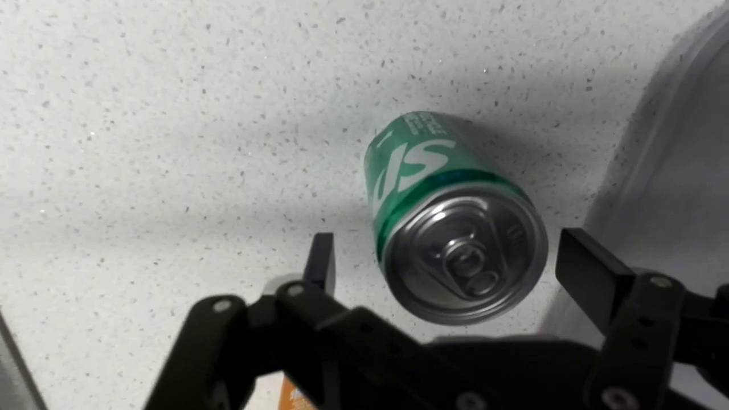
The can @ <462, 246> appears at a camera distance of 131 millimetres.
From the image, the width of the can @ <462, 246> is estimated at 51 millimetres.
